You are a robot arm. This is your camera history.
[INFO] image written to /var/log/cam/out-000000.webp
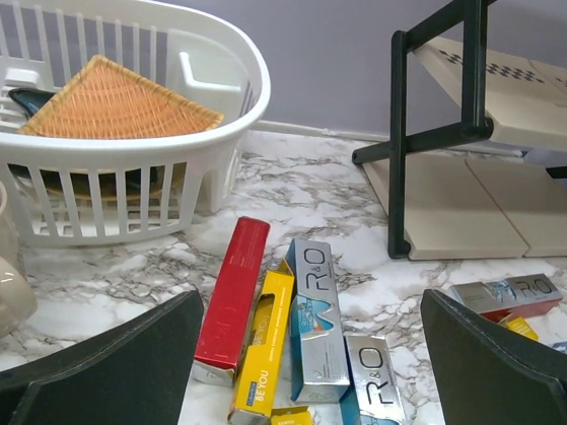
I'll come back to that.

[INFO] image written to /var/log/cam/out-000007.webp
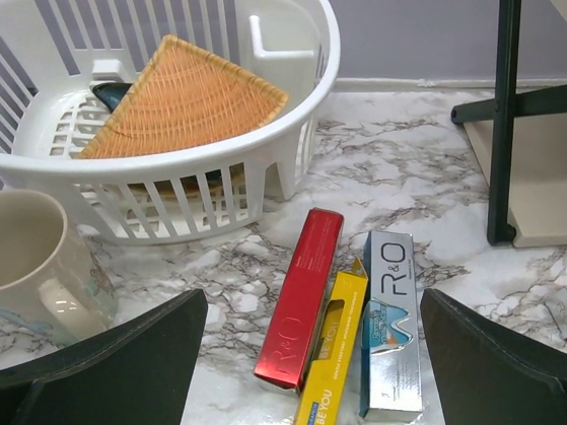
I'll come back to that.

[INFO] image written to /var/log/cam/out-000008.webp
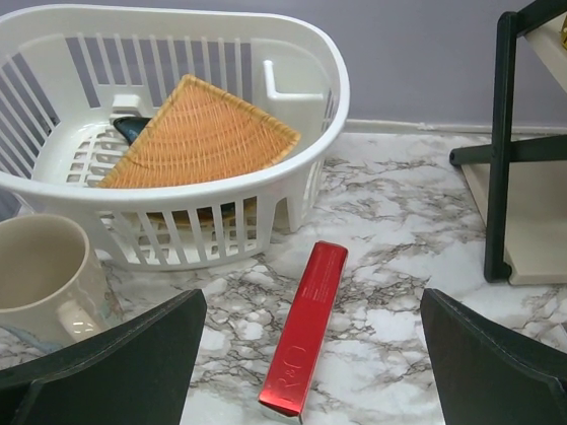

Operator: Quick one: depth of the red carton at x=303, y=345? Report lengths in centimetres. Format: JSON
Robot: {"value_cm": 38.3}
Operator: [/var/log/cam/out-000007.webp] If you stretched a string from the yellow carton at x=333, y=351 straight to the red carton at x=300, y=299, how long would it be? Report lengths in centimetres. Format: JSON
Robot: {"value_cm": 5.7}
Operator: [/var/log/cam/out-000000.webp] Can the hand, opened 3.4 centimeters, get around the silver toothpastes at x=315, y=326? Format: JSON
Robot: {"value": false}
